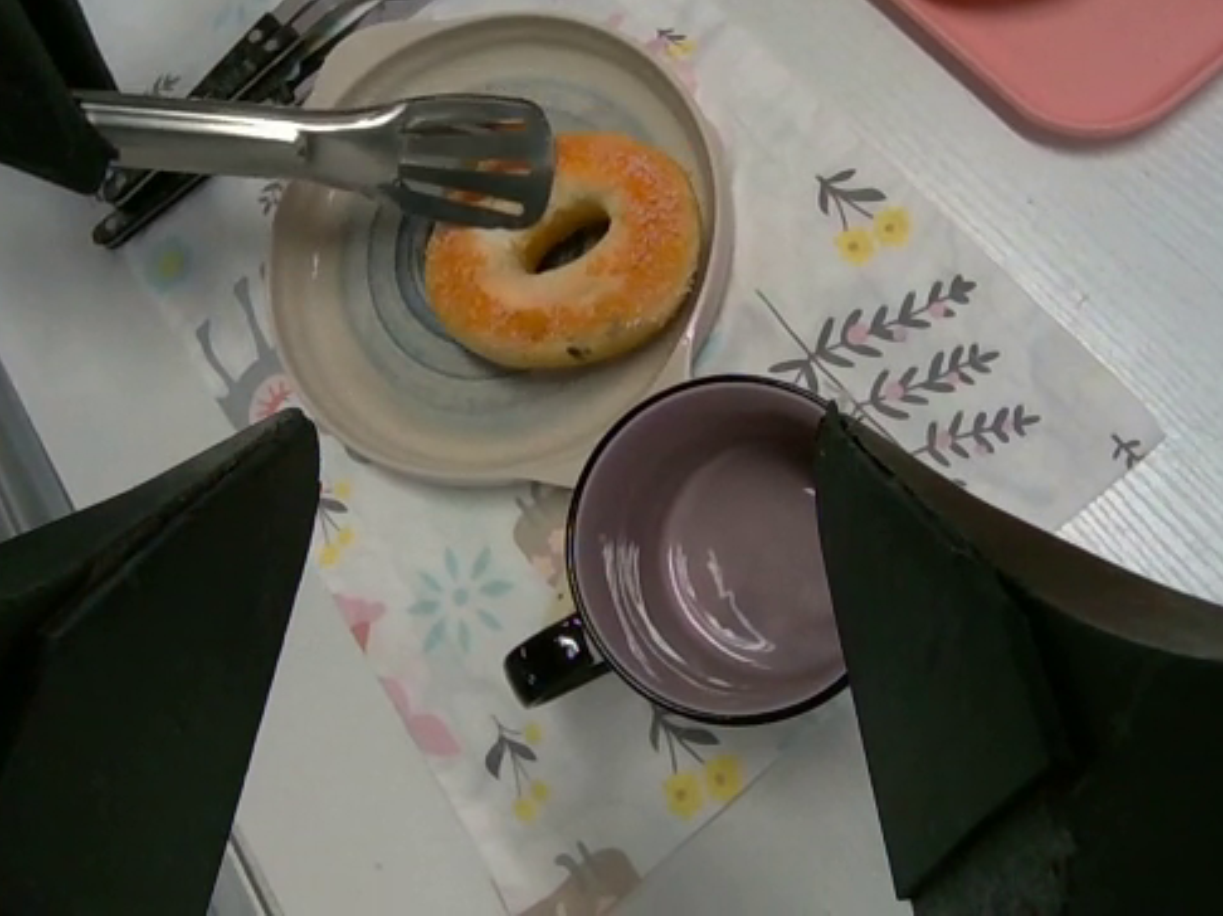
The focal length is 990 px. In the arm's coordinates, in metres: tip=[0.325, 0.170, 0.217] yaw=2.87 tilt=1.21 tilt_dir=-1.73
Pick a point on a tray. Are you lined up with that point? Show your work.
Tray: at (1100, 46)
Spot straight below the gripper: (750, 545)
Error right in the picture ~ 0.127 m
Error up in the picture ~ 0.165 m
Picture right, in the arm's axes = (cos(yaw), sin(yaw)) = (cos(2.87), sin(2.87)) = (-0.963, 0.268)
Picture up, in the arm's axes = (-sin(yaw), cos(yaw)) = (-0.268, -0.963)
Move = error right * picture right + error up * picture up = 0.127 * (-0.963, 0.268) + 0.165 * (-0.268, -0.963) = (-0.167, -0.125) m
Target = tip + move = (0.325, 0.170) + (-0.167, -0.125) = (0.158, 0.045) m
Distance to move = sqrt((-0.167)**2 + (-0.125)**2) = 0.209 m
Lined up (within 0.02 m)? 0.209 >= 0.02, so no
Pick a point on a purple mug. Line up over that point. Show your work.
Purple mug: at (698, 587)
Spot straight below the gripper: (750, 545)
Error right in the picture ~ -0.017 m
Error up in the picture ~ -0.013 m
Picture right, in the arm's axes = (cos(yaw), sin(yaw)) = (cos(2.87), sin(2.87)) = (-0.963, 0.268)
Picture up, in the arm's axes = (-sin(yaw), cos(yaw)) = (-0.268, -0.963)
Move = error right * picture right + error up * picture up = -0.017 * (-0.963, 0.268) + (-0.013) * (-0.268, -0.963) = (0.020, 0.008) m
Target = tip + move = (0.325, 0.170) + (0.020, 0.008) = (0.345, 0.178) m
Distance to move = sqrt(0.020**2 + 0.008**2) = 0.022 m
Lined up to begin with (within 0.02 m)? 0.022 >= 0.02, so no
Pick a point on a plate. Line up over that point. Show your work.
Plate: at (418, 406)
Spot straight below the gripper: (750, 545)
Error right in the picture ~ -0.125 m
Error up in the picture ~ 0.054 m
Picture right, in the arm's axes = (cos(yaw), sin(yaw)) = (cos(2.87), sin(2.87)) = (-0.963, 0.268)
Picture up, in the arm's axes = (-sin(yaw), cos(yaw)) = (-0.268, -0.963)
Move = error right * picture right + error up * picture up = -0.125 * (-0.963, 0.268) + 0.054 * (-0.268, -0.963) = (0.106, -0.086) m
Target = tip + move = (0.325, 0.170) + (0.106, -0.086) = (0.431, 0.084) m
Distance to move = sqrt(0.106**2 + (-0.086)**2) = 0.136 m
Lined up to begin with (within 0.02 m)? 0.136 >= 0.02, so no
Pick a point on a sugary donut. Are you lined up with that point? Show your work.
Sugary donut: at (532, 318)
Spot straight below the gripper: (750, 545)
Error right in the picture ~ -0.066 m
Error up in the picture ~ 0.074 m
Picture right, in the arm's axes = (cos(yaw), sin(yaw)) = (cos(2.87), sin(2.87)) = (-0.963, 0.268)
Picture up, in the arm's axes = (-sin(yaw), cos(yaw)) = (-0.268, -0.963)
Move = error right * picture right + error up * picture up = -0.066 * (-0.963, 0.268) + 0.074 * (-0.268, -0.963) = (0.044, -0.089) m
Target = tip + move = (0.325, 0.170) + (0.044, -0.089) = (0.369, 0.081) m
Distance to move = sqrt(0.044**2 + (-0.089)**2) = 0.099 m
Lined up (within 0.02 m)? 0.099 >= 0.02, so no
